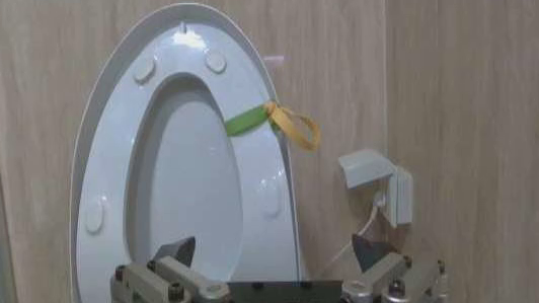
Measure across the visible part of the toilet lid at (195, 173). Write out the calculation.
True span ≈ 37.3 cm
Edge pixels: (71, 187), (289, 163)
Apparent span = sqrt((289 - 71)^2 + (187 - 163)^2) = 219 px
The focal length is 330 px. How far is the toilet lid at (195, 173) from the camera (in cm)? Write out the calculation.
Distance from the camera = focal length * true span / apparent span = 330 * 37.3 / 219 = 56.2 cm
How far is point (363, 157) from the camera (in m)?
0.82
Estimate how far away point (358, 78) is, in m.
0.89
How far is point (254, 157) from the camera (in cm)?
55.8
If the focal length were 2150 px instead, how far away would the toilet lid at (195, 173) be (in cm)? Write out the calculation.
Distance from the camera = focal length * true span / apparent span = 2150 * 37.3 / 219 = 366.2 cm
